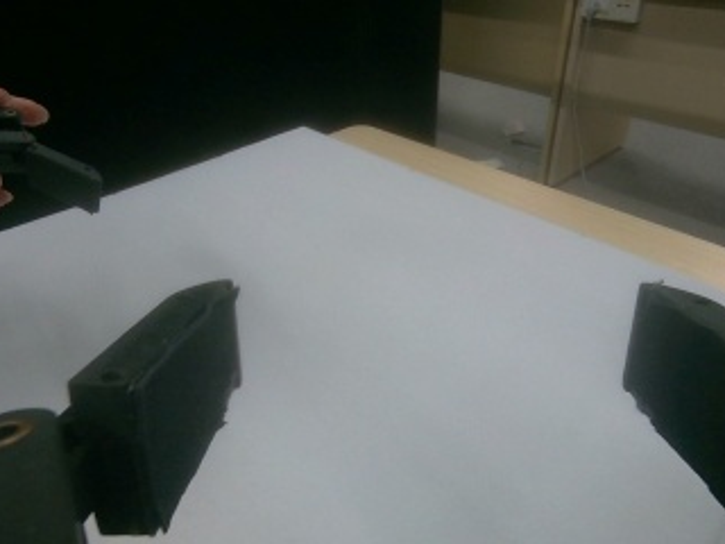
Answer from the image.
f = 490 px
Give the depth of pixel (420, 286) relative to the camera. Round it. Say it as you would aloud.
Thirty-seven centimetres.
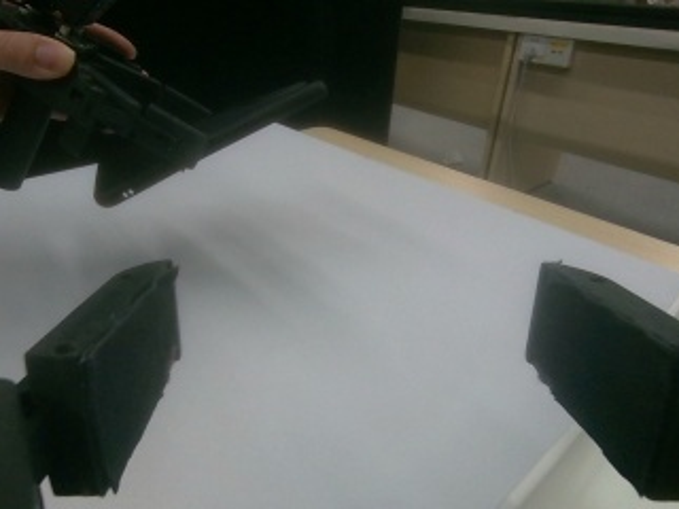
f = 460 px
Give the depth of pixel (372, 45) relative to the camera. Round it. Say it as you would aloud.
One hundred forty-seven centimetres.
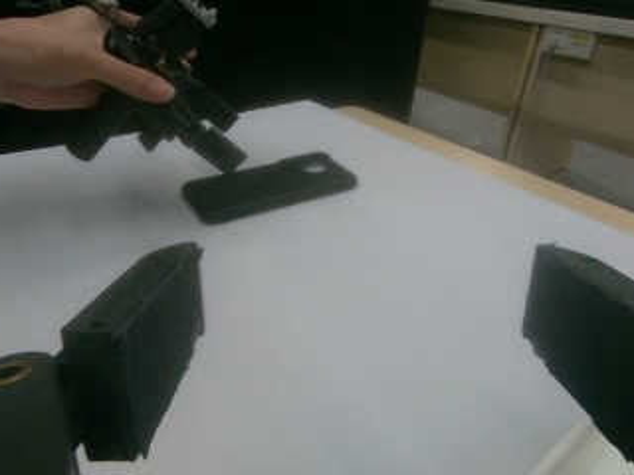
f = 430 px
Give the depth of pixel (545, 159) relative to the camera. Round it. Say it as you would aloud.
One hundred eighty-nine centimetres.
